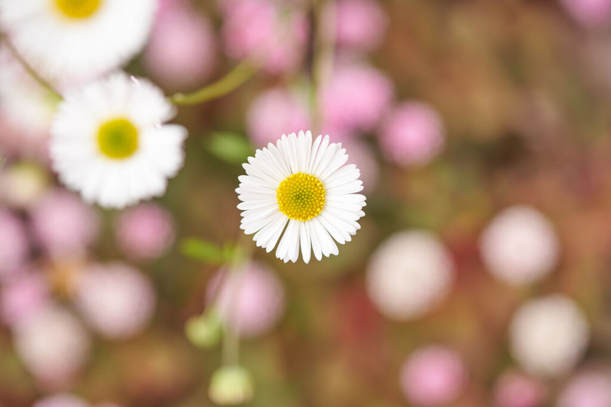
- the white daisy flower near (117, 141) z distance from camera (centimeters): 12.1
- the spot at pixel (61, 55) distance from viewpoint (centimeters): 12.9
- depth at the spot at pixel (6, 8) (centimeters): 12.6
